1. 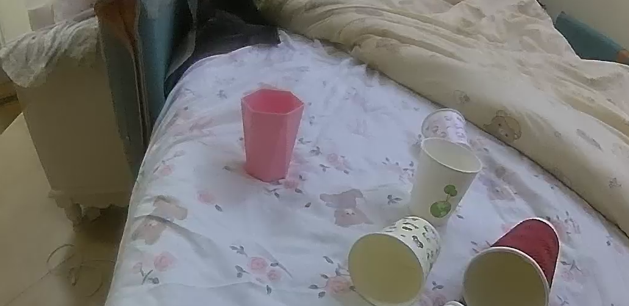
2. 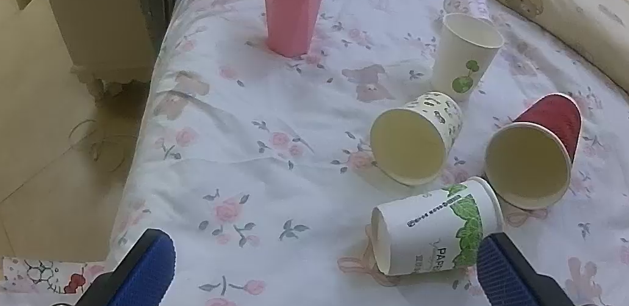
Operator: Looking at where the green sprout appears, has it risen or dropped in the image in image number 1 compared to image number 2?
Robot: dropped
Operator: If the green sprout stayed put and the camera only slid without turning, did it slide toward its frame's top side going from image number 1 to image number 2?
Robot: no
